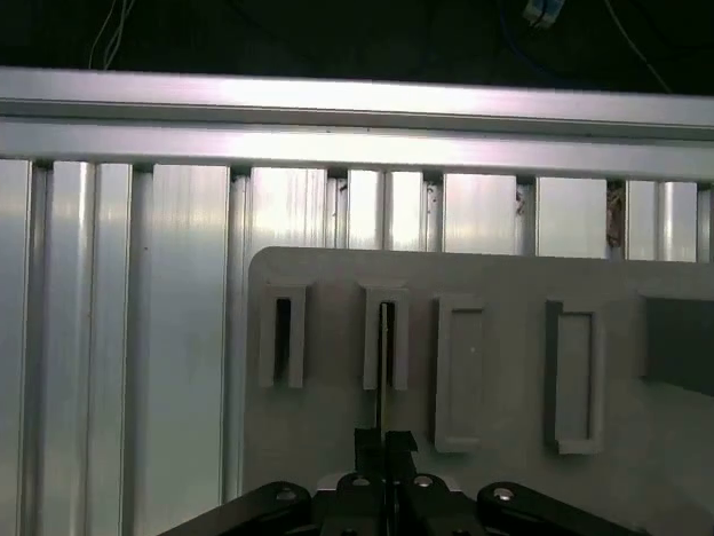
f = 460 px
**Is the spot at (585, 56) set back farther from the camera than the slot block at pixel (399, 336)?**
Yes.

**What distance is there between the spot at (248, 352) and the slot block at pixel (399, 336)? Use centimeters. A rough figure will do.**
6 cm.

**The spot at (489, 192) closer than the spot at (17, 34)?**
Yes.

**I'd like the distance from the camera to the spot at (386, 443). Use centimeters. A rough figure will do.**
14 cm.

